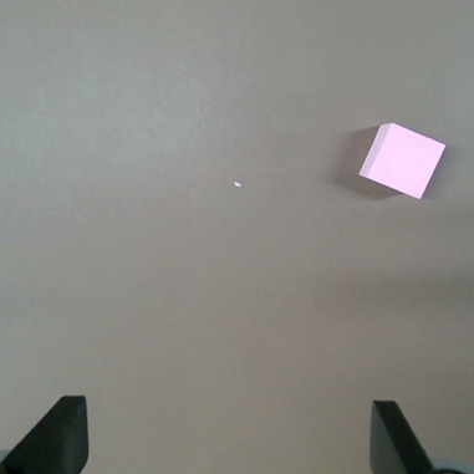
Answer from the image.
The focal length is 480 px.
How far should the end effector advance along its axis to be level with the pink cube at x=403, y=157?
About 33.5 cm, forward only.
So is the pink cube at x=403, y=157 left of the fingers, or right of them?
Going by the photo, right.
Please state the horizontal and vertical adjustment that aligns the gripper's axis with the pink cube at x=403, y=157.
Move 15.5 cm to the right and 12.0 cm up.
